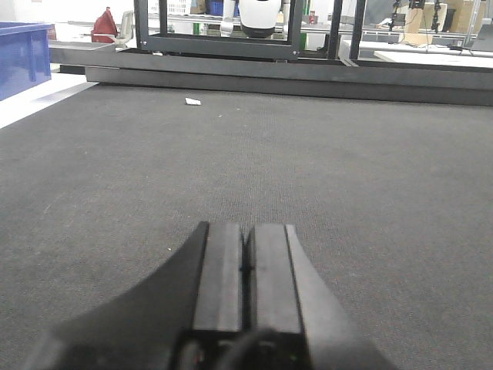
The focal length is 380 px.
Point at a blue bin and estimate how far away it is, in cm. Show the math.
Position in the image: (23, 58)
Edge pixels: (25, 23), (25, 89)
Size in the image = 89 - 23 = 66 px
Physical size: about 15.0 cm
Distance from the camera = focal length * physical size / size in the image = 380 * 15.0 / 66 = 86.4 cm
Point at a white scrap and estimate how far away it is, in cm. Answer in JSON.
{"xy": [193, 101], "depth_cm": 84.4}
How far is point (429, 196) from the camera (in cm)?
47.9
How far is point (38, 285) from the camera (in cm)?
29.5
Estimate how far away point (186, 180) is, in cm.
48.4
